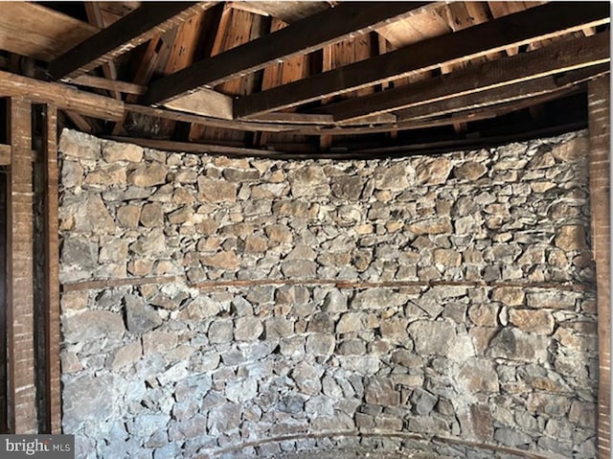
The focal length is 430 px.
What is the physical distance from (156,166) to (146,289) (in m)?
0.93

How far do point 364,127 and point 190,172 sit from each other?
145cm

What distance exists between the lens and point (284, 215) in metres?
3.71

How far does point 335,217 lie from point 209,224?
3.54ft

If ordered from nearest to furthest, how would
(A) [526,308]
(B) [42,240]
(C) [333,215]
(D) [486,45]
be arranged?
1. (D) [486,45]
2. (B) [42,240]
3. (A) [526,308]
4. (C) [333,215]

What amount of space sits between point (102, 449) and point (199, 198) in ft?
6.17

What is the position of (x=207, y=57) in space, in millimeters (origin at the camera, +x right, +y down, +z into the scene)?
(-623, -1084, 2693)

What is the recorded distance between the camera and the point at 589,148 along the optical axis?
2.83 meters

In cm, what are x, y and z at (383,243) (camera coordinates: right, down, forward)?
(66, 12, 366)

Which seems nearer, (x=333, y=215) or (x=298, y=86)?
(x=298, y=86)

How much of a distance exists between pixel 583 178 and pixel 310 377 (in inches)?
102

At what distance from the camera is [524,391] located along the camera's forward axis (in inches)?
125

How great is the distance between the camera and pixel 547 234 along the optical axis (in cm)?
308

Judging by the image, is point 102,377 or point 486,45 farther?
point 102,377

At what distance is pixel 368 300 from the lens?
12.1ft

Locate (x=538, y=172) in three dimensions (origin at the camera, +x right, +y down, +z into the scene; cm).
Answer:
(169, -42, 312)

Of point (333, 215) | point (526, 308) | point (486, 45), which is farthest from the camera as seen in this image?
point (333, 215)

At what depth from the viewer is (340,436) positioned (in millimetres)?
3699

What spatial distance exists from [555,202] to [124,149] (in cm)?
310

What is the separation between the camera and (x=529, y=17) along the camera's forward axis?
203 centimetres

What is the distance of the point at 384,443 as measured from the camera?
366 centimetres

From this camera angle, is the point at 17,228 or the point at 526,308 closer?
the point at 17,228

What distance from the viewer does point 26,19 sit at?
2115mm
